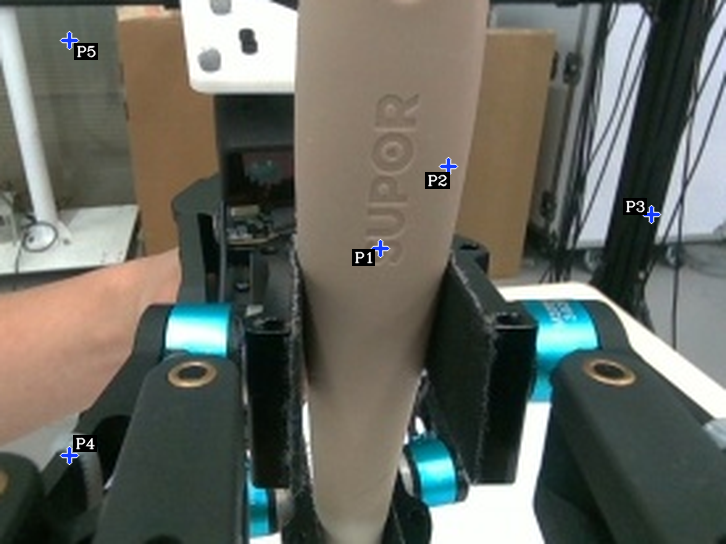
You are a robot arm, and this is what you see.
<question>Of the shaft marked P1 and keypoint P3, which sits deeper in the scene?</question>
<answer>keypoint P3</answer>
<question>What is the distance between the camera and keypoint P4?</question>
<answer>about 6.1 cm</answer>
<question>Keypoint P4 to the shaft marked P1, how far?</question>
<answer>about 4.8 cm</answer>
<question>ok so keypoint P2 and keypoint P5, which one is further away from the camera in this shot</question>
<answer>keypoint P5</answer>
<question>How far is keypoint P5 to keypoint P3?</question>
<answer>about 260.2 cm</answer>
